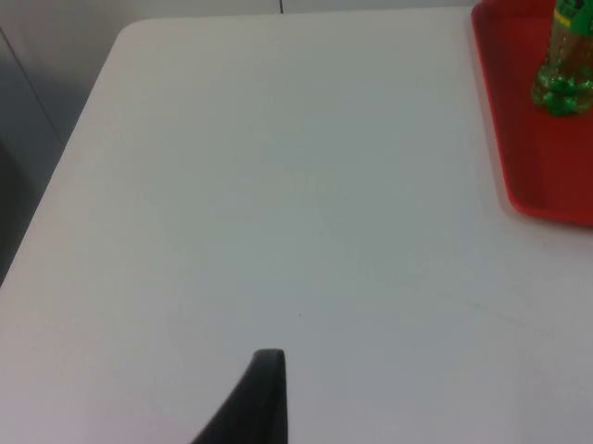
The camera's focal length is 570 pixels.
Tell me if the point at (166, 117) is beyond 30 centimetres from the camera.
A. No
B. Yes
B
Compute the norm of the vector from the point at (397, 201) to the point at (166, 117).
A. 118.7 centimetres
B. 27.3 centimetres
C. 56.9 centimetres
B
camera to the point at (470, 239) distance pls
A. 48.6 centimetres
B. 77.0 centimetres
A
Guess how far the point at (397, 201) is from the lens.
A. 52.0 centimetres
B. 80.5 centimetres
A
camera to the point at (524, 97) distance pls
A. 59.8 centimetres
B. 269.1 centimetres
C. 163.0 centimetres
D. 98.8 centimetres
A
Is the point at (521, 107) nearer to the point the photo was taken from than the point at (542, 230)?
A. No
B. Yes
A
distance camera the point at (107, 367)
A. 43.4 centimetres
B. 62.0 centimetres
A
